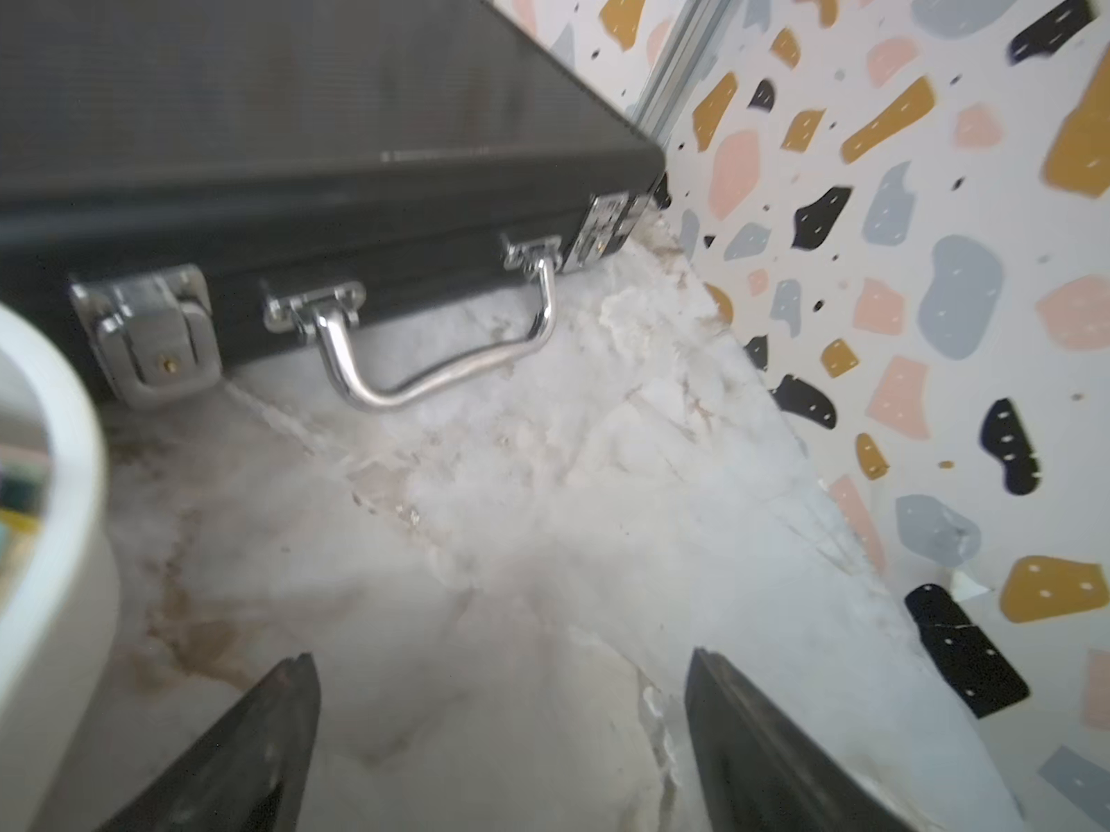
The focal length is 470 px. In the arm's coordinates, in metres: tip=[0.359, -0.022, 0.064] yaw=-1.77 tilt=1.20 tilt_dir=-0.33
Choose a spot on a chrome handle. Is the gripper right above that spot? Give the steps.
Chrome handle: at (455, 375)
Going straight down, the gripper lands at: (453, 724)
Error right in the image ≈ -0.010 m
Error up in the image ≈ 0.112 m
Image right, in the arm's axes = (cos(yaw), sin(yaw)) = (cos(-1.77), sin(-1.77)) = (-0.198, -0.980)
Image up, in the arm's axes = (-sin(yaw), cos(yaw)) = (0.980, -0.198)
Move = error right × image right + error up × image up = -0.010 × (-0.198, -0.980) + 0.112 × (0.980, -0.198) = (0.112, -0.012) m
New position = tip + move = (0.359, -0.022) + (0.112, -0.012) = (0.471, -0.034) m
Distance to move = √(0.112² + (-0.012)²) = 0.113 m
Lined up (within 0.02 m)? 0.113 ≥ 0.02, so no
